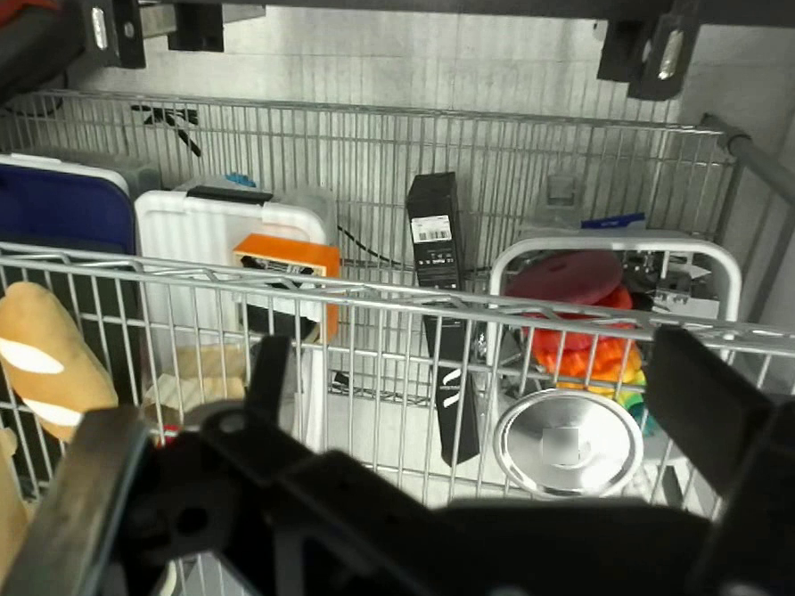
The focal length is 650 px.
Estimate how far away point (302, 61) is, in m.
1.055
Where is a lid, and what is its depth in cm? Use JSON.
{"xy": [568, 436], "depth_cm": 46.9}
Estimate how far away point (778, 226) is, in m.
0.909
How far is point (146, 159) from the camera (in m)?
1.212
